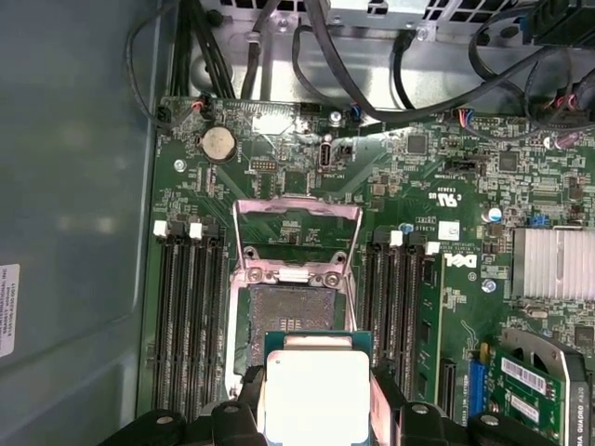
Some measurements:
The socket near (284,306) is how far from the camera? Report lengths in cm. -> Its depth is about 22.3 centimeters.
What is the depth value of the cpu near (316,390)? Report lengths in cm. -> Depth: 15.0 centimeters.
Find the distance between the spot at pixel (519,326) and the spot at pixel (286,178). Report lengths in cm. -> ~17.1 centimeters
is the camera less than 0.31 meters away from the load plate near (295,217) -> yes
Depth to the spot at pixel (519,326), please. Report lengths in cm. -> I'd estimate 22.6 centimeters.
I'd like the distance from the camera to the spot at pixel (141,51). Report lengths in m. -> 0.206 meters.
